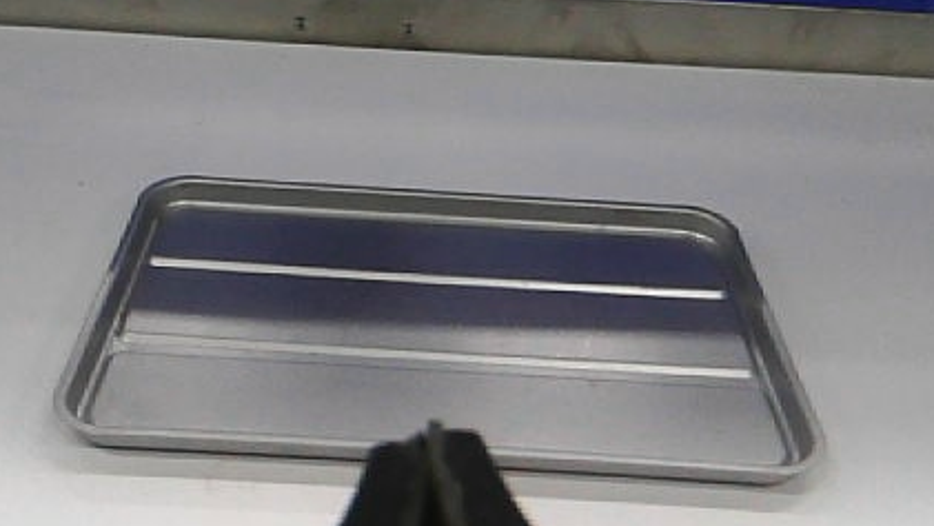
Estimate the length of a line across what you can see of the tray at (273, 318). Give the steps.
Real size ≈ 24.0 cm
Edge pixels: (92, 308), (783, 349)
Size in pixels = √((783 − 92)² + (349 − 308)²) = 692 px
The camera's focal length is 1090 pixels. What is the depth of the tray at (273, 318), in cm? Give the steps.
Distance from the camera = focal length × real size / size in pixels = 1090 × 24.0 / 692 = 37.8 cm
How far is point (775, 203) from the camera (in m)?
0.48
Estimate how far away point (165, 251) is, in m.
0.41
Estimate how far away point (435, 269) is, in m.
0.41
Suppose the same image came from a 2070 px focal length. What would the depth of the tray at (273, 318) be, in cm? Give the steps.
Distance from the camera = focal length × real size / size in pixels = 2070 × 24.0 / 692 = 71.8 cm
